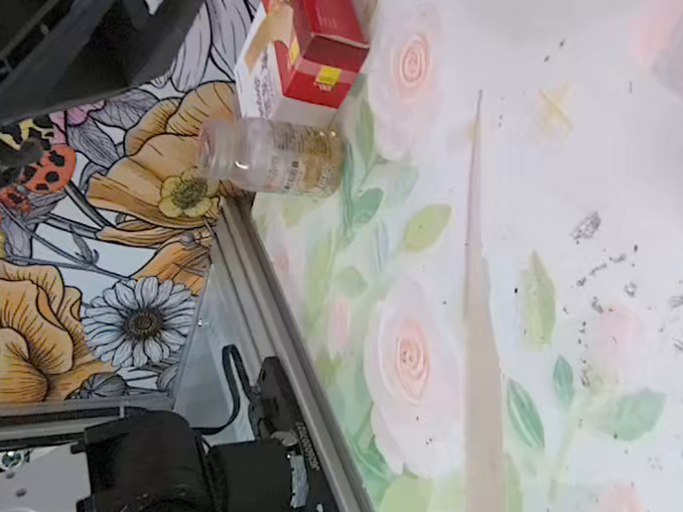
For my depth test, please say which of pixel (661, 331) and pixel (344, 291) is the farther object.
=> pixel (344, 291)
How far from pixel (312, 54) is pixel (442, 101) (inches)?
=> 4.8
Could you estimate how far pixel (312, 54) is from the camera (inches)?
=> 18.7
